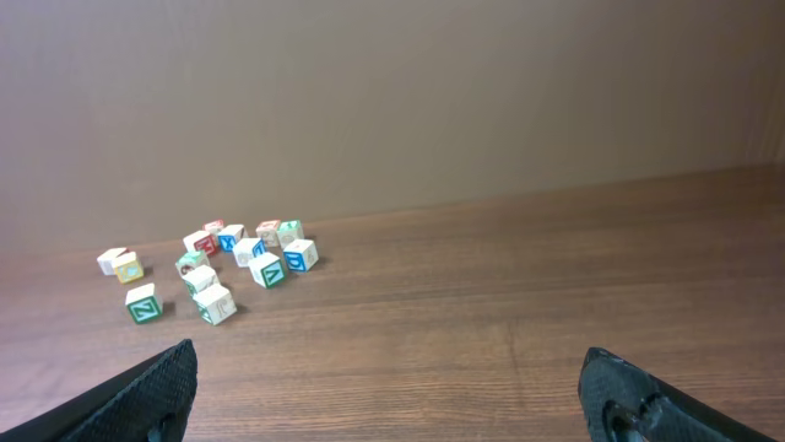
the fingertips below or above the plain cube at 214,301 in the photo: below
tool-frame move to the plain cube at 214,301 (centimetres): left: 19.3; down: 19.0; forward: 28.4
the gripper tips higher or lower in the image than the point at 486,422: higher
